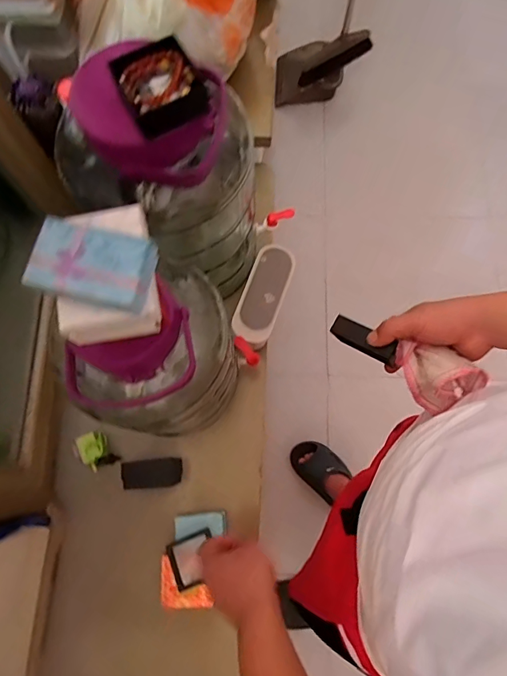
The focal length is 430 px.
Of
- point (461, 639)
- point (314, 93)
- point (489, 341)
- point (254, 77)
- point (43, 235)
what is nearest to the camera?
point (461, 639)

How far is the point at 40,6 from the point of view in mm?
624

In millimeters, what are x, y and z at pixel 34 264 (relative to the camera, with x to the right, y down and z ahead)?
(-154, -52, 303)

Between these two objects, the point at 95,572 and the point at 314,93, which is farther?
the point at 314,93

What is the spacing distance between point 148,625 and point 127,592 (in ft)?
0.212

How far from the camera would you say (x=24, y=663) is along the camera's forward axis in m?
0.611

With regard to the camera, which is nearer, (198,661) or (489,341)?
(489,341)

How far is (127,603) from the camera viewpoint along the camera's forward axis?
0.736 meters

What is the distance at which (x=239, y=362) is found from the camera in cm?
71.4

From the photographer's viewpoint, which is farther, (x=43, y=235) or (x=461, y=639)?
(x=43, y=235)

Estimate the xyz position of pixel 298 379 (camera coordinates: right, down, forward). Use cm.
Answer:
(14.3, 13.4, 137.1)

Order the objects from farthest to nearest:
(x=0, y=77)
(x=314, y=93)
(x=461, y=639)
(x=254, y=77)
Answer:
(x=314, y=93) > (x=254, y=77) > (x=0, y=77) > (x=461, y=639)

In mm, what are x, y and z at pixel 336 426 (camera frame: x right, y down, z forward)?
(264, 282, 1363)

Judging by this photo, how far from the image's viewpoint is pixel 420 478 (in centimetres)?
30.2

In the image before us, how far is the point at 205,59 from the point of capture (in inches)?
28.10

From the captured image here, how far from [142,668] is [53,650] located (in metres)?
0.148

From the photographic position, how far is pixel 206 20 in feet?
2.263

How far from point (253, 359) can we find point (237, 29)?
0.563 m

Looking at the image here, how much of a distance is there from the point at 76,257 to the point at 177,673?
0.749 meters

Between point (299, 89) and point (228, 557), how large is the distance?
5.574 feet

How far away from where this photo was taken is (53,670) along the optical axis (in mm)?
651

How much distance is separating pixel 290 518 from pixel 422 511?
1.068 m

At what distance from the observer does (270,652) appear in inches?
14.86
